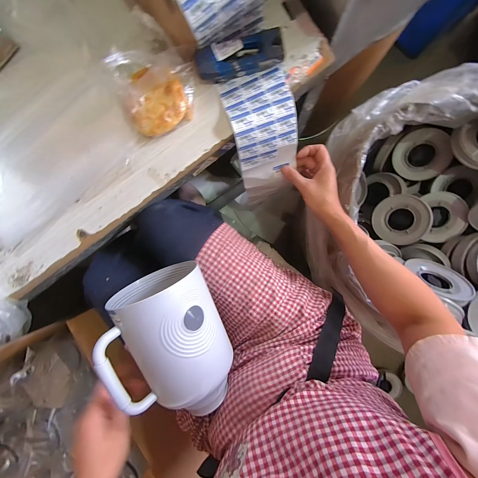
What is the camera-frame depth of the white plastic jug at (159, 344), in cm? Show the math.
Edges: (194, 261), (194, 416)
Real size parallel to the image plane ≈ 23.2 cm
Size in the image = 416 - 261 = 155 px
Focal length ≈ 220 px
Distance = focal length · real size / size in the image = 220 · 23.2 / 155 = 32.9 cm
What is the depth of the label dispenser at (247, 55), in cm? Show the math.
Edges: (196, 68), (283, 44)
Real size parallel to the image plane ≈ 13.8 cm
Size in the image = √((283 - 196)² + (68 - 44)²) = 90 px
Distance = focal length · real size / size in the image = 220 · 13.8 / 90 = 33.7 cm
